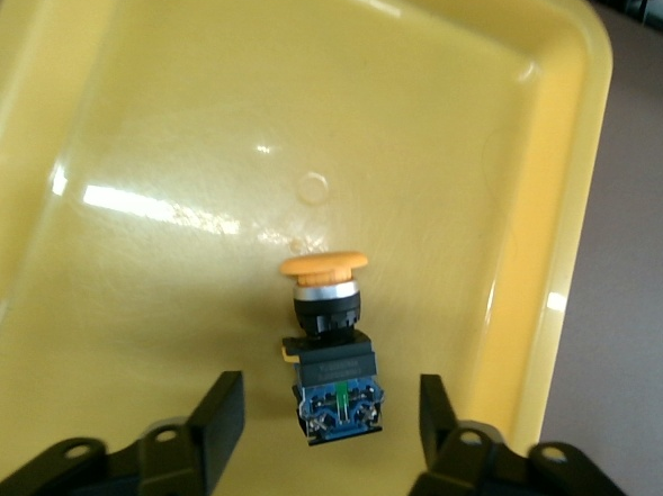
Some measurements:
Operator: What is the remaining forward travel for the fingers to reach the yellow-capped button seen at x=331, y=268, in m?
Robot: 0.029 meters more.
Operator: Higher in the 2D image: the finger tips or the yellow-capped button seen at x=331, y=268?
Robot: In the 2D image, the yellow-capped button seen at x=331, y=268 appears higher than the finger tips.
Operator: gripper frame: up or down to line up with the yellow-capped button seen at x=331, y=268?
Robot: You'd move up.
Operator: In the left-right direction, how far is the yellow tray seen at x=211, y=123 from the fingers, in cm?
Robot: I'd say 6.0 centimeters left.
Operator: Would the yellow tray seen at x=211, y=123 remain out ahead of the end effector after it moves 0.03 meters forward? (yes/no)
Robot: yes
